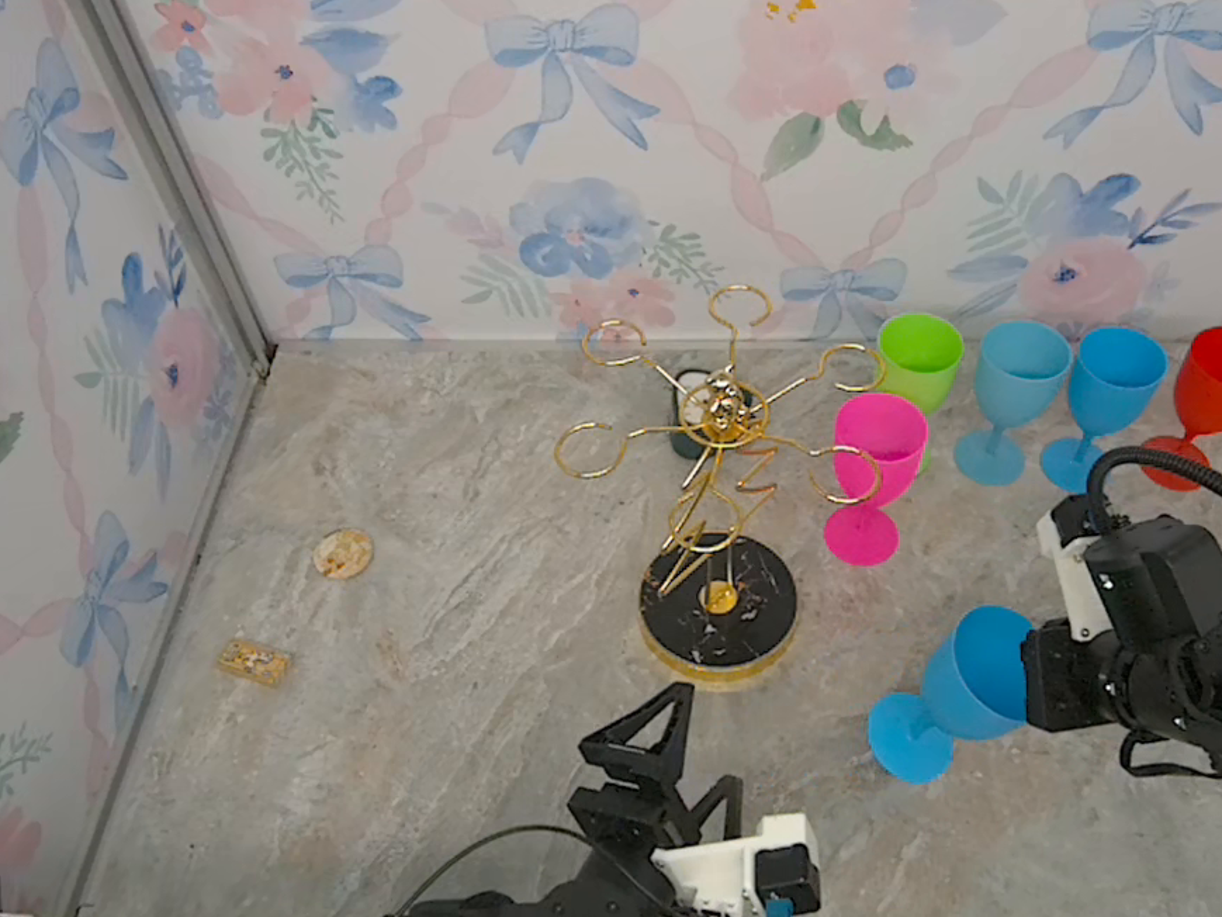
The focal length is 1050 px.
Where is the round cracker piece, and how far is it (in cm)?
(341, 554), 104.8 cm
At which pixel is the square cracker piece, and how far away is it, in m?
(269, 667), 0.963 m
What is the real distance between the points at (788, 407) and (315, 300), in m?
0.561
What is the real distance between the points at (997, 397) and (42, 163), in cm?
87.0
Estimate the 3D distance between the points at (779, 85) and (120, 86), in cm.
61.2
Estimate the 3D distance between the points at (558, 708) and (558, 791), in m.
0.077
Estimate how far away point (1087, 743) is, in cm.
93.2
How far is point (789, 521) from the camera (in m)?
1.084
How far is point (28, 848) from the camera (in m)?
0.858
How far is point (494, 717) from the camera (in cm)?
94.8
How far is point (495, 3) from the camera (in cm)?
95.0
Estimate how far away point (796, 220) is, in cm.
113.7
